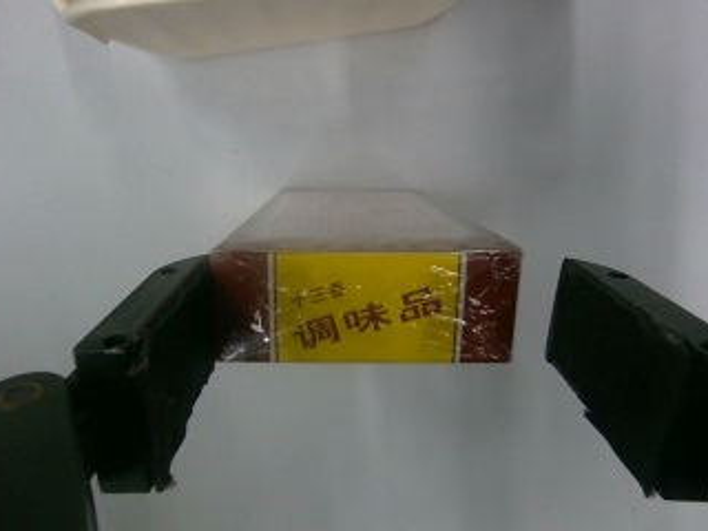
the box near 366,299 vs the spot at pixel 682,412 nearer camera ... The spot at pixel 682,412
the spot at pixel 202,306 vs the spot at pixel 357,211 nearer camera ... The spot at pixel 202,306
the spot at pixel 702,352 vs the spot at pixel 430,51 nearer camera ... The spot at pixel 702,352
